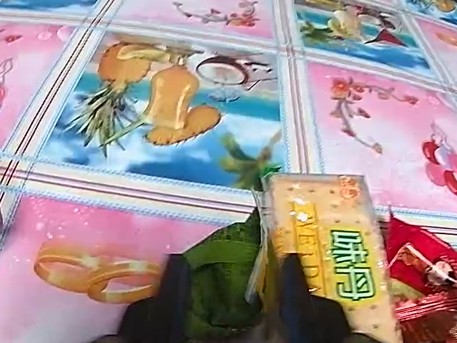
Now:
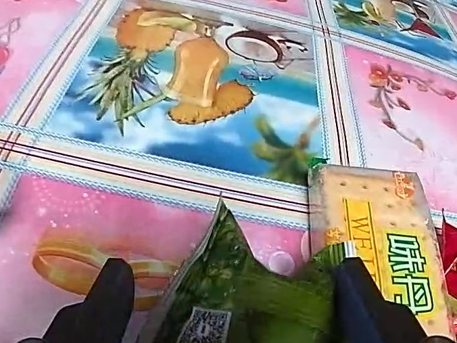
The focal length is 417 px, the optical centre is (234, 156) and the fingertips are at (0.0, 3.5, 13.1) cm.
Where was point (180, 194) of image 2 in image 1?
[157, 205]
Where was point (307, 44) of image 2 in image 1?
[272, 64]
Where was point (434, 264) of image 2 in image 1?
[377, 256]
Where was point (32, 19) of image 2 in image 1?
[23, 59]
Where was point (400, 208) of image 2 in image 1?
[345, 207]
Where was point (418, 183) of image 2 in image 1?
[363, 184]
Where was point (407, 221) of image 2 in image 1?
[351, 218]
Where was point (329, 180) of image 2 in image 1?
[278, 186]
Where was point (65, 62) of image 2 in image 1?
[54, 97]
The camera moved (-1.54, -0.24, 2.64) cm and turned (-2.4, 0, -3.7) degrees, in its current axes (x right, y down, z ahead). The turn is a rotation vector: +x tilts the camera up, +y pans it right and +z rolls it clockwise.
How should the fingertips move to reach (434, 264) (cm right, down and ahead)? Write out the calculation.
Same point in image 1: (377, 256)
Lens distortion: too large to triangulate
Depth ~ 13.8 cm
Right of the camera ~ 7.4 cm
Down from the camera ~ 4.0 cm
From the fingertips = (right, down, depth) - fingertips = (7.4, 4.0, 13.8) - (0.0, 3.5, 13.1) = (7.4, 0.5, 0.7) cm
Would the fingertips close on that exact spot? no
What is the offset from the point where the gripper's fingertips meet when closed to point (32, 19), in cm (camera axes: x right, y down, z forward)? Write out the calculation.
Same point in image 1: (23, 59)
Lens distortion: too large to triangulate
Depth ~ 21.5 cm
Right of the camera ~ -11.9 cm
Down from the camera ~ -8.1 cm
From the fingertips = (right, down, depth) - fingertips = (-11.9, -8.1, 21.5) - (0.0, 3.5, 13.1) = (-11.9, -11.6, 8.4) cm
Would the fingertips close on that exact spot? no
